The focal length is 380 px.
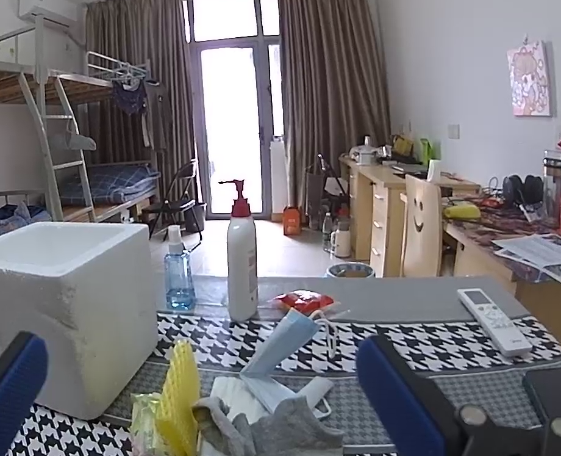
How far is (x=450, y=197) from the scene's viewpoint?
4.591 feet

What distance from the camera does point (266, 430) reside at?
284mm

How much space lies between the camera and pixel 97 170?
3.562m

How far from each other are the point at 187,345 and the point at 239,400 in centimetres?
7.8

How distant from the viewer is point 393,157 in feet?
9.885

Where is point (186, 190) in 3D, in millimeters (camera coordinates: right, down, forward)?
(-878, -354, 3449)

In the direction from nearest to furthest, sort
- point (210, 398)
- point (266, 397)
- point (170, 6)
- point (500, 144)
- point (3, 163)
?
point (210, 398), point (266, 397), point (500, 144), point (3, 163), point (170, 6)

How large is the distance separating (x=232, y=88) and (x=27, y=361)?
4230mm

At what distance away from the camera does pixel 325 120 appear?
3837 mm

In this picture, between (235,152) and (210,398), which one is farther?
(235,152)

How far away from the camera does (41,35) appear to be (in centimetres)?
173.6

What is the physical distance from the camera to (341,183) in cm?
341.9

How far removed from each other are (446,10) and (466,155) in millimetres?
936

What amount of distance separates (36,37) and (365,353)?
8.191 feet

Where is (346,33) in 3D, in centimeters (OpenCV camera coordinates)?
(79.8, -204.7, 360.5)

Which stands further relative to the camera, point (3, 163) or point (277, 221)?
point (277, 221)

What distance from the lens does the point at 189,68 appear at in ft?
12.382
